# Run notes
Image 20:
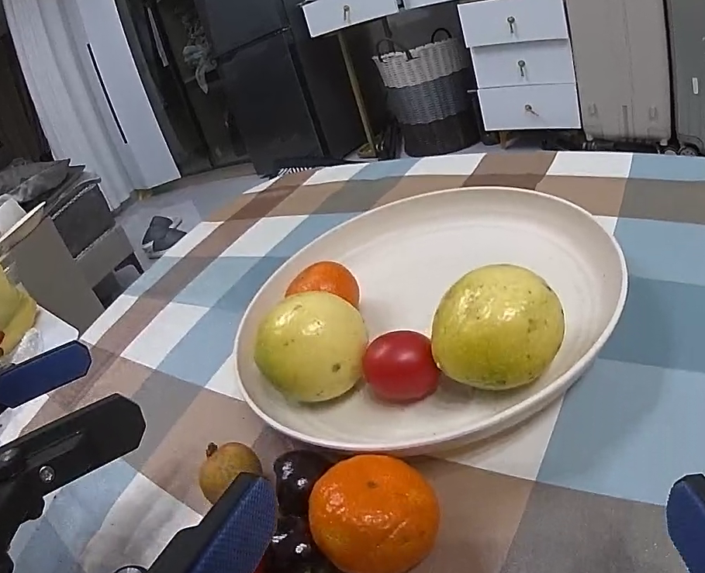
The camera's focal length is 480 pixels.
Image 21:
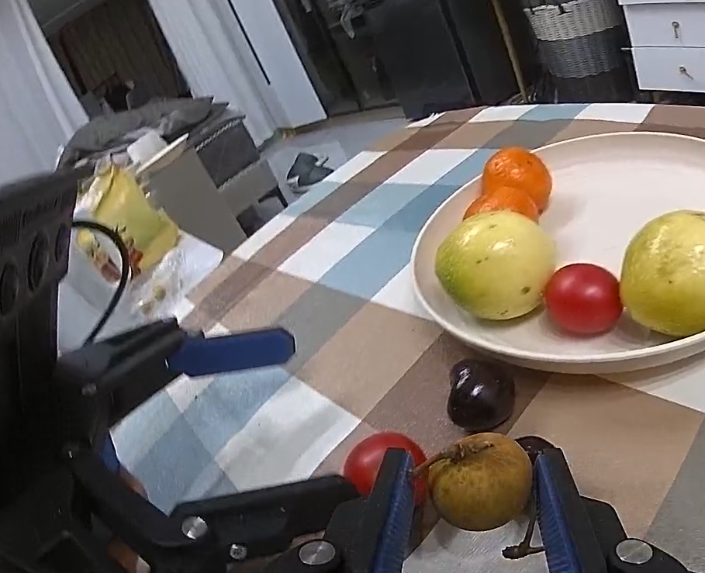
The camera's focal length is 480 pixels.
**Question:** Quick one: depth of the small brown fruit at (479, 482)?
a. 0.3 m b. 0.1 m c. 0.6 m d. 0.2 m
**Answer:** b. 0.1 m

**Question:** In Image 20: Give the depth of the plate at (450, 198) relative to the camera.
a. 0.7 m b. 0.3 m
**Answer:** b. 0.3 m

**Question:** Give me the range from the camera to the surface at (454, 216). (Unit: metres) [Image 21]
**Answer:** 0.3 m

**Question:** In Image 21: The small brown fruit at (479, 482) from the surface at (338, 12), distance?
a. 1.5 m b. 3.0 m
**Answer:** b. 3.0 m

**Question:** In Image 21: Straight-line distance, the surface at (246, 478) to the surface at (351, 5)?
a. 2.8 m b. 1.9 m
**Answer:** a. 2.8 m

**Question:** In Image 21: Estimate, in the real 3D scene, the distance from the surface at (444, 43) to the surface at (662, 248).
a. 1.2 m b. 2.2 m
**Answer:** b. 2.2 m

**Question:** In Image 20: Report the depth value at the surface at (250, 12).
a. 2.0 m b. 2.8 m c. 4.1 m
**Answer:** a. 2.0 m

